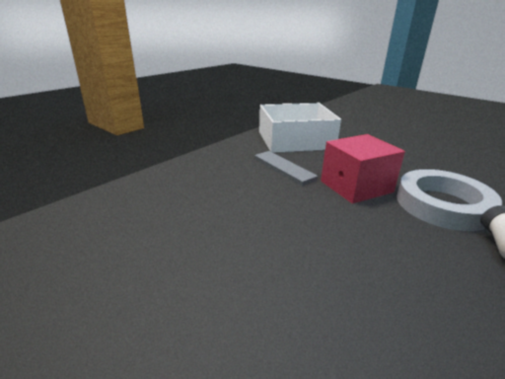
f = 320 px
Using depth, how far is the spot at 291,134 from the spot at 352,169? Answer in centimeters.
17.4 cm

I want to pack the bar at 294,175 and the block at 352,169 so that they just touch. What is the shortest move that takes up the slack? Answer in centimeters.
0.6 cm

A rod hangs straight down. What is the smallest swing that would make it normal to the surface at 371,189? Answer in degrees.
90 deg

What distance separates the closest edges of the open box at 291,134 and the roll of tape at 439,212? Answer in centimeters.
15.5 cm

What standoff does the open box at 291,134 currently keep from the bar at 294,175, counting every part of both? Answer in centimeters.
1.4 cm

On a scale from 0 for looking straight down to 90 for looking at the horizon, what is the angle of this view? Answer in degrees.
61 deg

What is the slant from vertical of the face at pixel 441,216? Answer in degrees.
0 deg

